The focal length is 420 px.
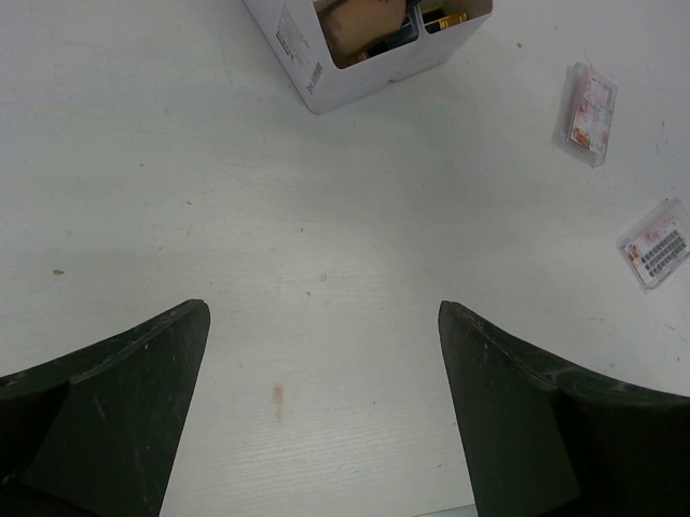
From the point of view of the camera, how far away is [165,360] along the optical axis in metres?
0.116

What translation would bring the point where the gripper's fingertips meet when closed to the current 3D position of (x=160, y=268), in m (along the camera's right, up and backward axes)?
(-0.131, 0.012, -0.177)

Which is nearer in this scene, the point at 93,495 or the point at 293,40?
the point at 93,495

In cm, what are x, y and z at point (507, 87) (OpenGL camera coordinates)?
(19.3, 19.8, -47.5)

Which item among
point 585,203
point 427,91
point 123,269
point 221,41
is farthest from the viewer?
point 585,203

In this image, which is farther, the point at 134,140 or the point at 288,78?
the point at 288,78

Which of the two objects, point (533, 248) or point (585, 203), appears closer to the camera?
point (533, 248)

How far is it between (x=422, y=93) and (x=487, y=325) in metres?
0.377

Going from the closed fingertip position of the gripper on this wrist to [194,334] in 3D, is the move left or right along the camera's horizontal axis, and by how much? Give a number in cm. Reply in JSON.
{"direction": "left", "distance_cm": 4.2}

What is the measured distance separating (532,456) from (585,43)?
0.620 m

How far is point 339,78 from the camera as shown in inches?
13.23

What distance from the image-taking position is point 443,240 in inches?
16.15

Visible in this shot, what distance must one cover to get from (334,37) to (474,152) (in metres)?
0.199

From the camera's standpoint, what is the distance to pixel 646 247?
0.495 metres

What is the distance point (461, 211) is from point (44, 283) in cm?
36.3

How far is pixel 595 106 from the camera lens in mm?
495

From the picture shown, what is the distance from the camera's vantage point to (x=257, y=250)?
352 mm

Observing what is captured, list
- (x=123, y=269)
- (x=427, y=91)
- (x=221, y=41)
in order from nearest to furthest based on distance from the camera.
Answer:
(x=123, y=269) < (x=221, y=41) < (x=427, y=91)

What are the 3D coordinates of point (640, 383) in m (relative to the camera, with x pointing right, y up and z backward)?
(0.329, -0.131, -0.453)

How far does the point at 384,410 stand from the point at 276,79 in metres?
0.312

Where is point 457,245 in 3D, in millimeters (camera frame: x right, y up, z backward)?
(118, 17, -414)

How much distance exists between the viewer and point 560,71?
0.508 meters

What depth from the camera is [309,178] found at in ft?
1.244

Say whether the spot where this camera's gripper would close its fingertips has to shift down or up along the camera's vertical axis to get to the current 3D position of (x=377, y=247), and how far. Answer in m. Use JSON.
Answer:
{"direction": "up", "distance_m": 0.031}

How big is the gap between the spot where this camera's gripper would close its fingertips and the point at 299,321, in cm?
20.6

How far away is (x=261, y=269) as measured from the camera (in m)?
0.350

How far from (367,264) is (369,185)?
0.075 metres
